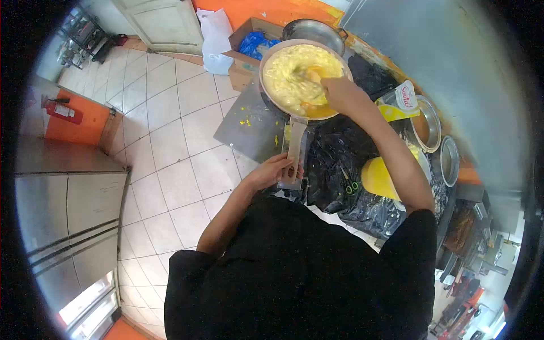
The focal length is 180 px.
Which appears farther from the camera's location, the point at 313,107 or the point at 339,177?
the point at 339,177

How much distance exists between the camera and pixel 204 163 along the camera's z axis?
1.425 meters

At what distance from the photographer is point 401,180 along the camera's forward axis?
0.260 m

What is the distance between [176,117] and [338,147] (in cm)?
139.8

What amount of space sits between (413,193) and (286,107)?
0.390 metres

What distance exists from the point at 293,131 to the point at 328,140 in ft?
0.932

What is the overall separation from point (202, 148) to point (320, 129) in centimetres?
112.0

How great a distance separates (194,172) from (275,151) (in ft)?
3.367

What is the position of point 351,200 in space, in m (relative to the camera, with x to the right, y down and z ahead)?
(0.302, 0.102, 0.705)

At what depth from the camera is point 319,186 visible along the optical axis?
2.260 feet

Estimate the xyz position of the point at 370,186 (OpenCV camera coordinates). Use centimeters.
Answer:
(40.7, 4.1, 71.9)

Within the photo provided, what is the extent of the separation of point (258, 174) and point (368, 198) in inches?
21.52

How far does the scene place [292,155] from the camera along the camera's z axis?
1.507 ft

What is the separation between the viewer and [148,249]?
3.948 ft

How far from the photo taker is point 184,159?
4.536ft

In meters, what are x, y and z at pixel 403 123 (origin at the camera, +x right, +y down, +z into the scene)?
(0.614, -0.270, 0.687)

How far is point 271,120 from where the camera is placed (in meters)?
0.675

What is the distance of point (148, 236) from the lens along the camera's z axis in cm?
122.7

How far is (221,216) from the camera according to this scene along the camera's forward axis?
41.0cm
